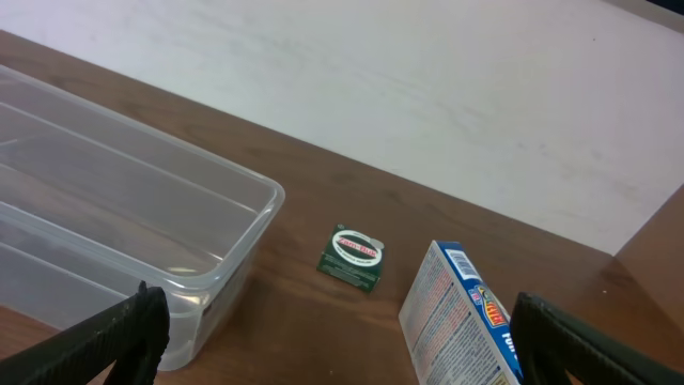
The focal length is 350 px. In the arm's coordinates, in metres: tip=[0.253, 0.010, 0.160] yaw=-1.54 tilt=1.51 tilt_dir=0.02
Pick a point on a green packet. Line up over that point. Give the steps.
Green packet: at (353, 257)
Spot straight below the gripper: below the picture
Offset right in the picture ~ 0.055 m
Offset up in the picture ~ 0.213 m
Picture right, in the arm's axes = (cos(yaw), sin(yaw)) = (cos(-1.54), sin(-1.54)) = (0.031, -1.000)
Picture up, in the arm's axes = (-sin(yaw), cos(yaw)) = (1.000, 0.031)
Move = offset right * picture right + offset up * picture up = 0.055 * (0.031, -1.000) + 0.213 * (1.000, 0.031) = (0.215, -0.048) m
Goal = tip + move = (0.253, 0.010) + (0.215, -0.048) = (0.468, -0.038) m
Length of the move = sqrt(0.215**2 + (-0.048)**2) = 0.220 m
Lined up before the move (within 0.02 m)? 0.220 >= 0.02, so no
